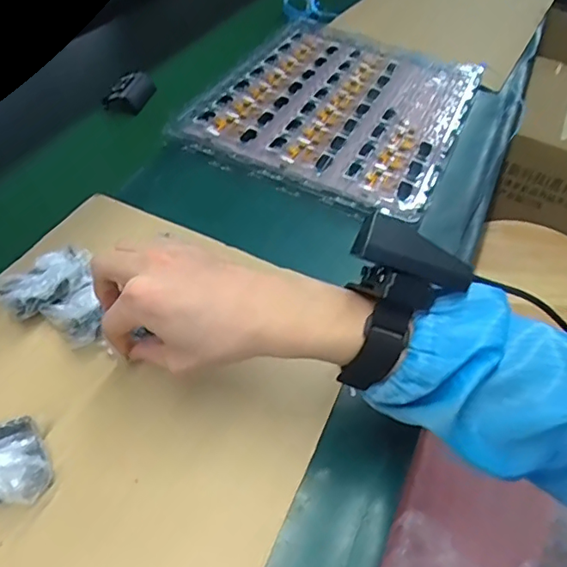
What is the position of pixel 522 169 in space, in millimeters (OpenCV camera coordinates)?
(555, -264, 1237)

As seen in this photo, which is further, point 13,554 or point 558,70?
point 558,70

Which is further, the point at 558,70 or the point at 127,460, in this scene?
the point at 558,70

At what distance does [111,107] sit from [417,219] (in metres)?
0.41

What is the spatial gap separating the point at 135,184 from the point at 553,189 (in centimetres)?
102.7

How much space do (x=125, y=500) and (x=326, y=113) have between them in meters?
0.50

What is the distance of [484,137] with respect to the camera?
26.49 inches

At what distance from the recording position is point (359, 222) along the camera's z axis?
566 millimetres

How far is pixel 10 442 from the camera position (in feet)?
1.15

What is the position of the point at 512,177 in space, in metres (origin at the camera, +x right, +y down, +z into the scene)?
(0.521, -0.242, 1.214)

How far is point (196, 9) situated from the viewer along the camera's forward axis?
62.66 inches

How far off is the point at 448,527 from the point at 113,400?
475 mm

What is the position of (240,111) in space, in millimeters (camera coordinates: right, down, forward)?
(-53, -209, 648)

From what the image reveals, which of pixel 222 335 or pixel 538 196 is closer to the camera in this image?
pixel 222 335

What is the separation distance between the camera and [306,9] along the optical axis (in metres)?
0.90

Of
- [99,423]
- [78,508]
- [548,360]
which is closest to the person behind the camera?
[548,360]

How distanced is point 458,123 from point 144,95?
40.2 cm

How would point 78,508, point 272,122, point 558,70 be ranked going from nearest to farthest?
point 78,508 → point 272,122 → point 558,70

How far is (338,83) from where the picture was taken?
725 mm

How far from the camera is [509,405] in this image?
12.64 inches

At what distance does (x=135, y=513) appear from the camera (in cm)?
35.2

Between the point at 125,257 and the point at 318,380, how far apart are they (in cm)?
17.4

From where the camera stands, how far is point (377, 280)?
0.32 meters
